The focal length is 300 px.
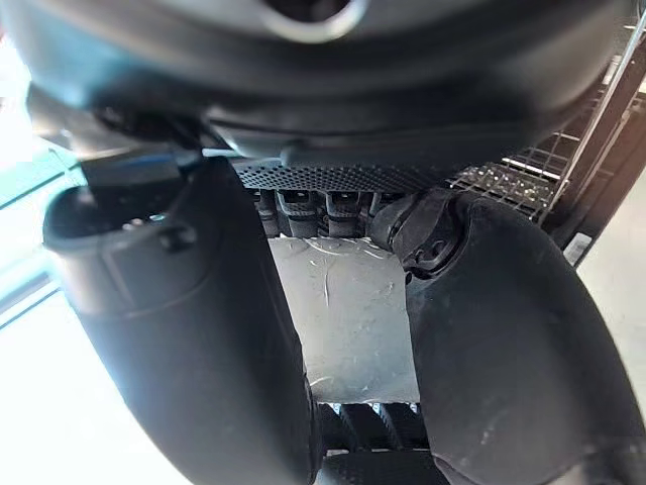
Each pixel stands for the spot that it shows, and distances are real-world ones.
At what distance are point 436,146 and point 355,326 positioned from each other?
60 millimetres

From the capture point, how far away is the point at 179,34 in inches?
1.51

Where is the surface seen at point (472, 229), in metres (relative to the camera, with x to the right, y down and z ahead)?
(0.036, -0.005, 0.073)

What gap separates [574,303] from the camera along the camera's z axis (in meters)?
0.061

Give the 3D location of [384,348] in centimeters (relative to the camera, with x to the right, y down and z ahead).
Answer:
(2.0, 3.0, 9.4)

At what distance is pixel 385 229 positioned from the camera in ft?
0.305

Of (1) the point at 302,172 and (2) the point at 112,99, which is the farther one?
(1) the point at 302,172

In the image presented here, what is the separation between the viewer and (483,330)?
2.59 inches

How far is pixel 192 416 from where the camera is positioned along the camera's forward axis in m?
0.058

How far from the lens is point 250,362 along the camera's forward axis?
59 mm

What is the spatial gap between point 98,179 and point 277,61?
0.034 meters

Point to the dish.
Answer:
(353, 315)

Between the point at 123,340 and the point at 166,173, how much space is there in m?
0.028

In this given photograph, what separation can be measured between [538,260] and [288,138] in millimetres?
59

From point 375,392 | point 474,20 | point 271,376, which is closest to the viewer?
point 474,20

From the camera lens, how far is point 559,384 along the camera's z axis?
5.6 centimetres

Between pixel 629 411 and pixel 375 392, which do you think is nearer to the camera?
pixel 629 411

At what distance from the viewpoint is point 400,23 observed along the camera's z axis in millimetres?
39
